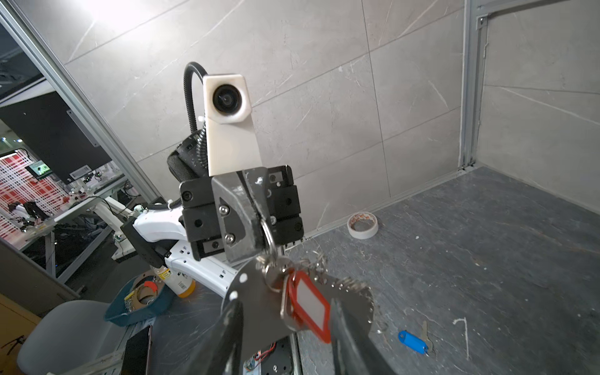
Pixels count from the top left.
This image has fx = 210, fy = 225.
Input: In the camera's view, should the gripper head right or left to get from the flat grey tag at (x=253, y=298) to the tape roll?
Output: Right.
Input: Scanning the image from right to left, is the blue key at (x=412, y=341) passed before the red key at (x=308, y=306)?
Output: Yes.
Input: If the flat grey tag at (x=253, y=298) were moved to exactly where the tape roll is, would it look bigger in the photo?
Output: No.
Input: Would sliding the blue key at (x=412, y=341) a little rightward in the image bring it nearer to the small silver key at (x=274, y=276)?
Output: No.
Input: For a time-of-flight sensor at the lens, would the flat grey tag at (x=253, y=298) or the tape roll return its echo earlier? Answer the tape roll or the flat grey tag at (x=253, y=298).
Output: The flat grey tag.
